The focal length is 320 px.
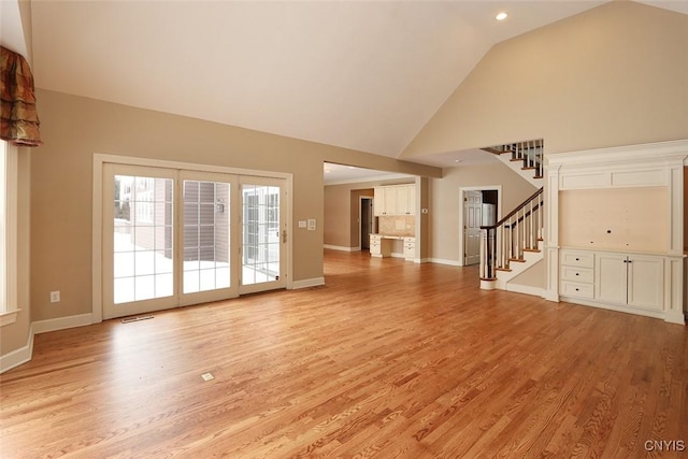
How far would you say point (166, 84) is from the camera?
4.01 m

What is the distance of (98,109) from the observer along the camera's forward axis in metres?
3.91

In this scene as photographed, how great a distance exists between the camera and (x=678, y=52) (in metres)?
3.98

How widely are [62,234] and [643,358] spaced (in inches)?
244

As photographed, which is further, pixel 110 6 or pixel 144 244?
pixel 144 244

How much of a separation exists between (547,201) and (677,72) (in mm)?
2085

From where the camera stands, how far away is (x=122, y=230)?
13.5ft

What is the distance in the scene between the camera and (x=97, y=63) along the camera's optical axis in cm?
353

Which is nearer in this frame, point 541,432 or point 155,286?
point 541,432

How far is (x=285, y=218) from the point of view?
5750 mm

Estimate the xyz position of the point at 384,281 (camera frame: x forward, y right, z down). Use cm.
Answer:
(671, 84, 107)

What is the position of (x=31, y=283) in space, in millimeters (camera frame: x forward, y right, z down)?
(3549, -3437, 592)

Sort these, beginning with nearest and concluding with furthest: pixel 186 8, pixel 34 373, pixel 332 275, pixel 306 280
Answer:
pixel 34 373
pixel 186 8
pixel 306 280
pixel 332 275

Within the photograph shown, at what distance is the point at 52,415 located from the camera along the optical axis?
2.11 metres

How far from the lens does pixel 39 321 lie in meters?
3.60

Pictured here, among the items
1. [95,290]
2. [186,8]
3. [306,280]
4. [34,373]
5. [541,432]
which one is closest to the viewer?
[541,432]

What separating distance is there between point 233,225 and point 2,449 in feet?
11.7

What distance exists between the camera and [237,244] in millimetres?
5168

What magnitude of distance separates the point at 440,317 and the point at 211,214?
11.9 feet

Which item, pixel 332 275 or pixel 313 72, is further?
pixel 332 275

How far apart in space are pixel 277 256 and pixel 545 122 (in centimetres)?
490

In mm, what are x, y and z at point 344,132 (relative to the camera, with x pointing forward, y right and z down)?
(6027, 10, -1809)

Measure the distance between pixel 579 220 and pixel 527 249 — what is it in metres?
0.93
